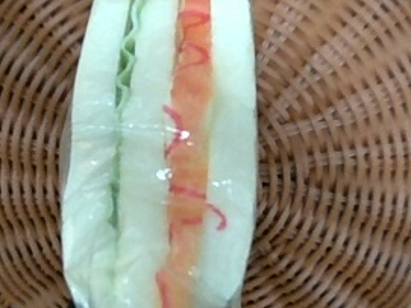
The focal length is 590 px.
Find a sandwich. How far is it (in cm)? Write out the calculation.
Position in the image: (161, 205)
Edge pixels: (61, 216), (255, 216)
Size in pixels = 255 - 61 = 194 px
Real size ≈ 4.8 cm
Depth = focal length * real size / size in pixels = 590 * 4.8 / 194 = 14.6 cm
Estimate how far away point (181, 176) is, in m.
0.148
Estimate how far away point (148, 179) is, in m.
0.148
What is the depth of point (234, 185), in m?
0.149
